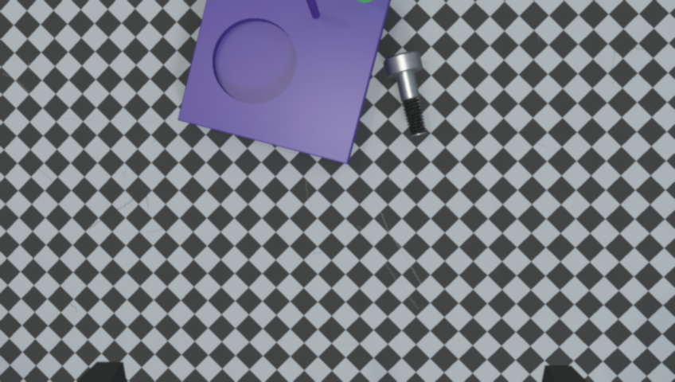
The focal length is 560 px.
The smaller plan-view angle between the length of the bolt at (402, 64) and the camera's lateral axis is 77°.
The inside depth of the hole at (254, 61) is 0.006 m.
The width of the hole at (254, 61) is 0.043 m.
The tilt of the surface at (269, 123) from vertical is 90°.
